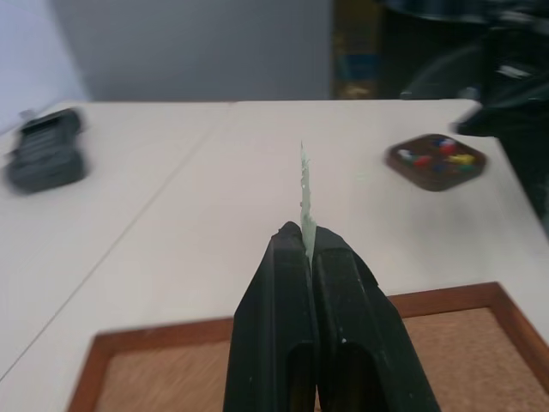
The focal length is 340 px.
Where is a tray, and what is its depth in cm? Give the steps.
Position in the image: (397, 160)
Edges: (397, 144), (470, 179)
Apparent size = √((470 − 397)² + (179 − 144)²) = 81 px
Real size ≈ 8.9 cm
Depth = focal length × real size / apparent size = 340 × 8.9 / 81 = 37.4 cm
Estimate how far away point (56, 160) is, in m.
0.419
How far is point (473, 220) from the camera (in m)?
0.311
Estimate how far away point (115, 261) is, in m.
0.314
